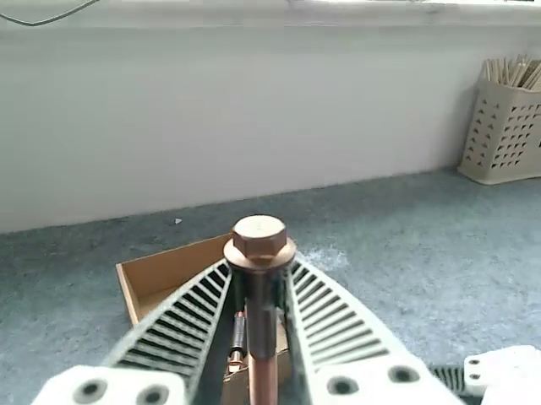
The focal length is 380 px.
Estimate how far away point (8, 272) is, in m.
0.418
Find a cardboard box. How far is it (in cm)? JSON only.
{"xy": [149, 278], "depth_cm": 38.2}
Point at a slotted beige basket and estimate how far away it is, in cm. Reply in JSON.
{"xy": [502, 149], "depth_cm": 60.5}
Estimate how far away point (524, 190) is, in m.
0.625
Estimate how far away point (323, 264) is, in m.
0.449
